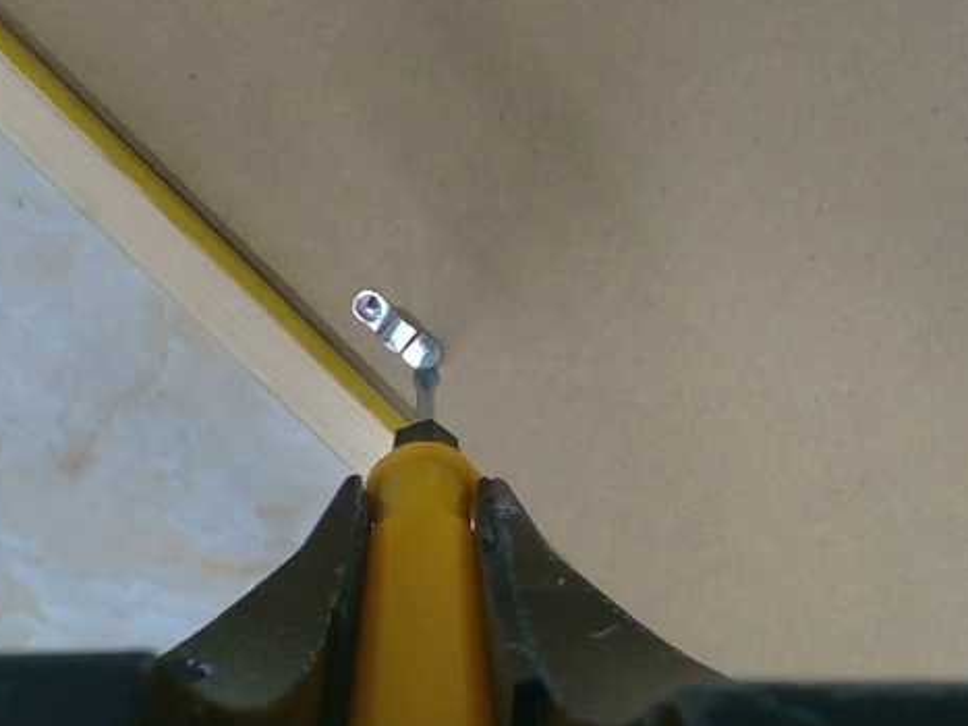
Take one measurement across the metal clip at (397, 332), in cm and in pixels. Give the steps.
Real span ≈ 2.5 cm
Endpoints: (356, 297), (436, 365)
Apparent span = √((436 − 356)² + (365 − 297)²) = 105 px
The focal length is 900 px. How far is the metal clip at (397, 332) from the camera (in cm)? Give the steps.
Distance = focal length × real span ÷ apparent span = 900 × 2.5 ÷ 105 = 21.4 cm
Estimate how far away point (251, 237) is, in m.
0.210
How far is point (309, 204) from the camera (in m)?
0.204
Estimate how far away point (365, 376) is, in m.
0.220
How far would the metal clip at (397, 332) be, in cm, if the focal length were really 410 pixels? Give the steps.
Distance = focal length × real span ÷ apparent span = 410 × 2.5 ÷ 105 = 9.8 cm
